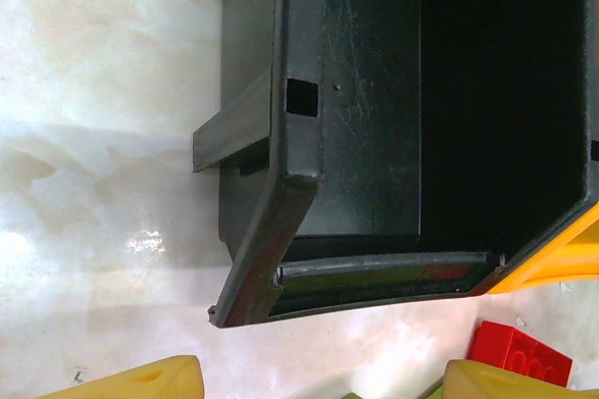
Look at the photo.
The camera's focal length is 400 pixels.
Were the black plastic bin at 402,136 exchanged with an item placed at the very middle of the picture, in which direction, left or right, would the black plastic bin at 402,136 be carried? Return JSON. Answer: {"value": "left"}
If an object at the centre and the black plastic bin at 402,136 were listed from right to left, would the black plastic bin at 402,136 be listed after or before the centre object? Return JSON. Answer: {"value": "before"}
